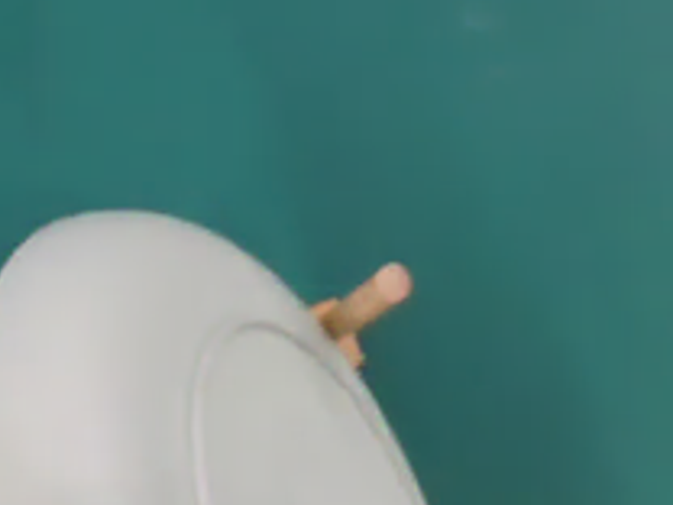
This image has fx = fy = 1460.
1. From where the camera stands, is the spot at pixel (613, 273) or the dish @ (156, 471) closer? Reply in plain English.
Of the spot at pixel (613, 273) and the dish @ (156, 471), the lower depth value goes to the dish @ (156, 471).
2. Is the spot at pixel (558, 66) in front of the spot at pixel (341, 331), as seen from the camera?
No.
3. please estimate depth for the spot at pixel (668, 85)
Answer in mm. Reply in plain English.
From the viewpoint of this photo, the spot at pixel (668, 85) is 502 millimetres away.
4. Where along the depth axis is the spot at pixel (231, 467), counting from the camera? Answer in mm. Reply in plain English.
Measured from the camera, the spot at pixel (231, 467) is 312 millimetres away.
5. Please compare the spot at pixel (596, 471) and the spot at pixel (302, 487) and say which is nearer to the camera. Reply in plain English.
In the comparison between the spot at pixel (596, 471) and the spot at pixel (302, 487), the closer to the camera is the spot at pixel (302, 487).
6. Measure the dish @ (156, 471) to the spot at pixel (668, 85), straight line. Answer in mm. Reply in plain English.
The actual distance between the dish @ (156, 471) and the spot at pixel (668, 85) is close to 272 millimetres.
